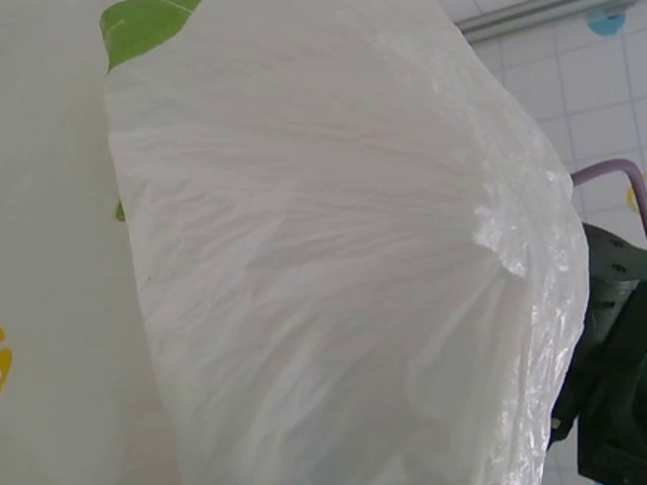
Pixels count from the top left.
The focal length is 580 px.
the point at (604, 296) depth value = 29.6 cm
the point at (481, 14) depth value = 87.2 cm
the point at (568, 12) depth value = 83.3 cm
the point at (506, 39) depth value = 88.9 cm
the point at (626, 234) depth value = 80.7 cm
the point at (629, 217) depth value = 80.6 cm
